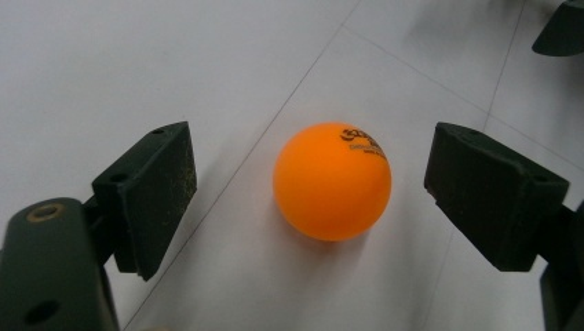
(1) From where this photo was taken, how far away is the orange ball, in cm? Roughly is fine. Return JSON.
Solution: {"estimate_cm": 9}
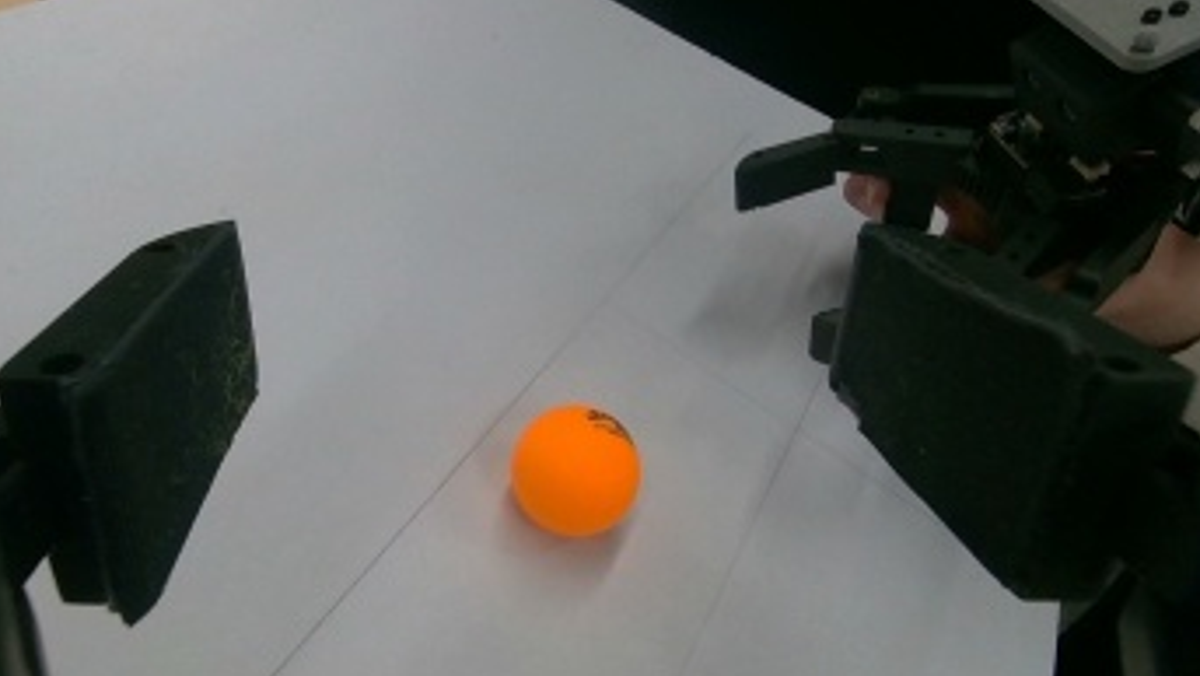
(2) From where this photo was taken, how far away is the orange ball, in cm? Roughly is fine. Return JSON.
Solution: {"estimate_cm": 22}
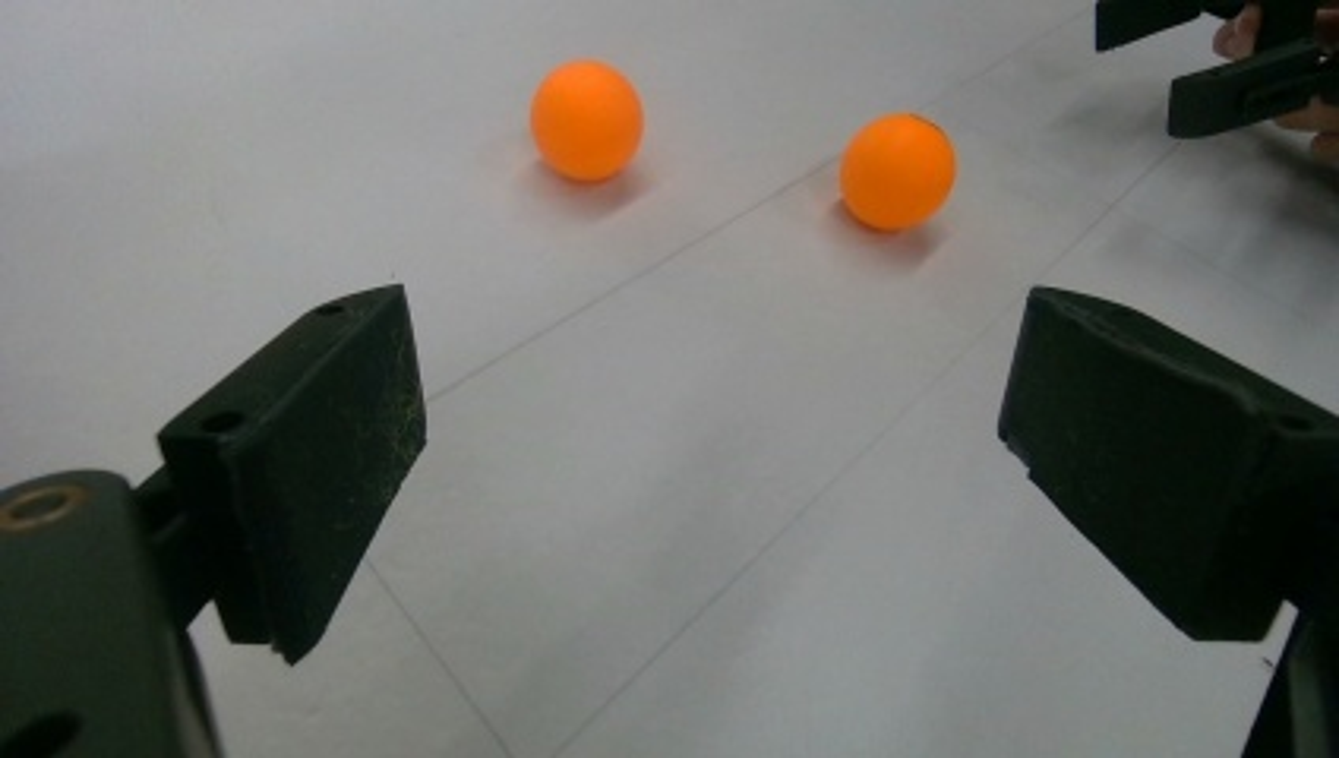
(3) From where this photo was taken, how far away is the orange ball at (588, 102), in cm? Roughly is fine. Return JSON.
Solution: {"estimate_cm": 23}
